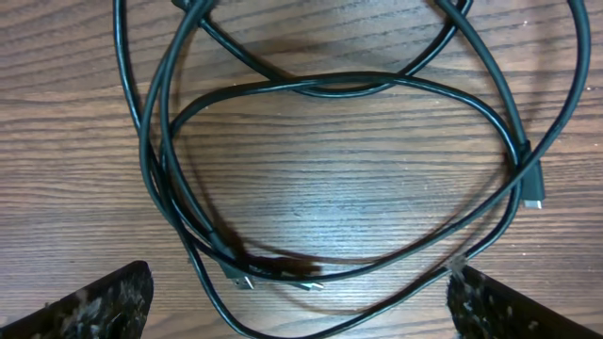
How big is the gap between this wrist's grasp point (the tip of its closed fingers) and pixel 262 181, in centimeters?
8.7

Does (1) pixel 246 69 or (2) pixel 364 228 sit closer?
(1) pixel 246 69

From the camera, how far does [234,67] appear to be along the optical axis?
0.15 m

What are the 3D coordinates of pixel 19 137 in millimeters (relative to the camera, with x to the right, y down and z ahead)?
(-161, -19, 173)

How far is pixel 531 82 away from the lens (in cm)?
14.4

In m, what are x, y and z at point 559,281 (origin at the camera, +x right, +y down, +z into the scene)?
(0.163, 0.070, 0.192)

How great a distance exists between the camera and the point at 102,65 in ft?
0.50

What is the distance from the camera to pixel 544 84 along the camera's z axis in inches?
5.69

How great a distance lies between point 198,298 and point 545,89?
0.792ft

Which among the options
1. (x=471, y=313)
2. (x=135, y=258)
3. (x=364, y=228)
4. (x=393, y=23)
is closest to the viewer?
(x=471, y=313)

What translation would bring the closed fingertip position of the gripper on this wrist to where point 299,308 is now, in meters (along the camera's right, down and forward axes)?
(-0.001, 0.064, 0.120)

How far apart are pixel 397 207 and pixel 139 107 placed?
152 millimetres

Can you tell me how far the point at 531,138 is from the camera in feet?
0.51

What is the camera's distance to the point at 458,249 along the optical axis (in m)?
0.19

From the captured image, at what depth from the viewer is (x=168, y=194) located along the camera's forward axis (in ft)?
0.56

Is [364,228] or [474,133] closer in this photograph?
[474,133]

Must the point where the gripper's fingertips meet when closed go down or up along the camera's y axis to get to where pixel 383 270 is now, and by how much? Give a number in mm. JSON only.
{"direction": "down", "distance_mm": 31}

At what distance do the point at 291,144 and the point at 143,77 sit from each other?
8.3cm

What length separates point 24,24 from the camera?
14.7 cm

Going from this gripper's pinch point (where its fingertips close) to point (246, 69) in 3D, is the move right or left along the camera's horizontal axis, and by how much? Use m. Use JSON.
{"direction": "left", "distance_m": 0.026}

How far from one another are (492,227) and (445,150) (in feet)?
0.20

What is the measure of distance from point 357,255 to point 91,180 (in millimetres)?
168

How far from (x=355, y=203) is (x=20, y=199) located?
0.21m

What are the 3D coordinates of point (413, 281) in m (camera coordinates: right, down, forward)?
(0.072, 0.072, 0.199)

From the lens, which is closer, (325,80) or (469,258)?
(325,80)

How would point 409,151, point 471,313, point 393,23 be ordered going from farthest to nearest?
point 409,151, point 393,23, point 471,313

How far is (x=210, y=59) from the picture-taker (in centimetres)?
14.9
